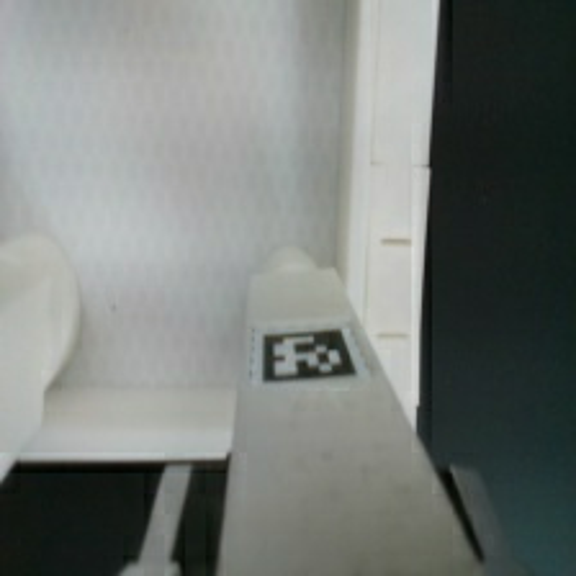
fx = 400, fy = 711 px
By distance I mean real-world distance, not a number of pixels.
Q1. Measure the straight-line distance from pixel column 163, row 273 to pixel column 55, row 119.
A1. Approximately 0.052 m

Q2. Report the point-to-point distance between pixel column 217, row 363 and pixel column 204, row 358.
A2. Approximately 0.006 m

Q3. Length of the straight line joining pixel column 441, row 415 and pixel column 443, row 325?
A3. Approximately 0.024 m

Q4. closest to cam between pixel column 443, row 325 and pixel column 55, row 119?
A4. Pixel column 55, row 119

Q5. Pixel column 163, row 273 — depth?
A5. Approximately 0.170 m

